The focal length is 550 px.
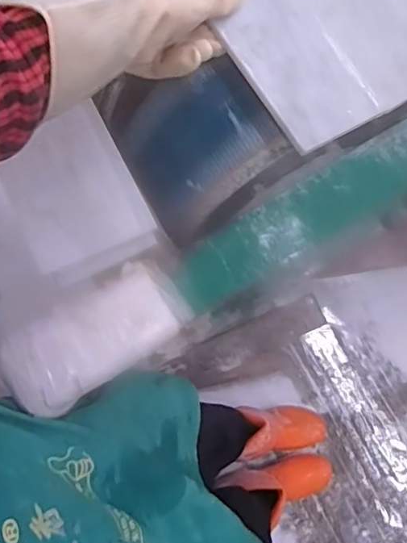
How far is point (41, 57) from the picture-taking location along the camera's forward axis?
1.189ft

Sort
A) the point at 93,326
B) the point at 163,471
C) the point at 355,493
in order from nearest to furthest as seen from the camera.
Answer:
the point at 93,326, the point at 163,471, the point at 355,493

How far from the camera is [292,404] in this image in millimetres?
1164

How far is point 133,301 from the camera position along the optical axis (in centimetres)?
48.1

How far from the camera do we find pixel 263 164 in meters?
0.53

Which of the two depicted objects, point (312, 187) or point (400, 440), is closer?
point (312, 187)

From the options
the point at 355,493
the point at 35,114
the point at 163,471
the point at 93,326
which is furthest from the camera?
the point at 355,493

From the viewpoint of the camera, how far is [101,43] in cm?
39.4

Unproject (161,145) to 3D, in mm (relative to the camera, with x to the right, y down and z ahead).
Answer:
(-43, -128, 569)

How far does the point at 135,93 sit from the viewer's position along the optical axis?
0.60 m

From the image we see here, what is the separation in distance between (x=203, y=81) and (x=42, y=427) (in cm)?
35.5

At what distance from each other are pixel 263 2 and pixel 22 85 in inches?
11.07

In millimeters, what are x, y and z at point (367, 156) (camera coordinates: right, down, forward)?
(159, -111, 541)

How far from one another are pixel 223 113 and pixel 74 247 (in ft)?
0.63

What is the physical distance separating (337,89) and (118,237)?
0.803 feet

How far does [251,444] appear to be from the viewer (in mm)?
988

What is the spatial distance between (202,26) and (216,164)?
123mm

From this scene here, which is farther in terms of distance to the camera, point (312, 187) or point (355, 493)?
point (355, 493)

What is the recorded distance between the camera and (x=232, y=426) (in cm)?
94.9

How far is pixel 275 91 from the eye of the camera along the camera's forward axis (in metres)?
0.50

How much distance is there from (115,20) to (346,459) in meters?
1.02

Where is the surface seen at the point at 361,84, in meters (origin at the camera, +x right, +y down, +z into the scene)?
(0.147, -0.173, 0.520)

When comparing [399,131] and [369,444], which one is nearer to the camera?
[399,131]
